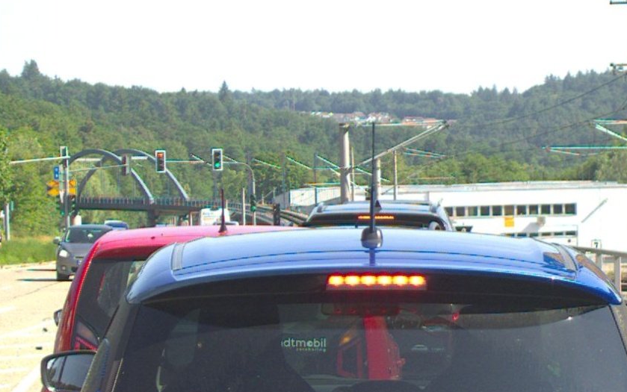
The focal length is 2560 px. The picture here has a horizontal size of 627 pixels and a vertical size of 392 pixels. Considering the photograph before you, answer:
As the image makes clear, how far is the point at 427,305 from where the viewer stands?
18.3 feet

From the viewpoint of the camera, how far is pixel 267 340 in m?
6.39

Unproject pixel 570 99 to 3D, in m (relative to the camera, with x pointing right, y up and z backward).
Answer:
(1.95, 0.72, -19.44)

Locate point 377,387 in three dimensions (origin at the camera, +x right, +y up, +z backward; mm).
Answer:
(133, -397, -5347)

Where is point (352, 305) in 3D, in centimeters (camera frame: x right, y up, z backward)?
(8, -24, -557)

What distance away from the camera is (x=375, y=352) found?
539 centimetres

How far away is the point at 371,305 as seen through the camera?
5575 mm

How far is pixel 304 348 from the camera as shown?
6148 mm

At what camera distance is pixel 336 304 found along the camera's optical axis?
5.41 metres

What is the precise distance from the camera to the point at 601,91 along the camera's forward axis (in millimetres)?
19277

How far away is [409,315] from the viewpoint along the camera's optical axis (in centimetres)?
558

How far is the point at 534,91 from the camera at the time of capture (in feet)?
63.5
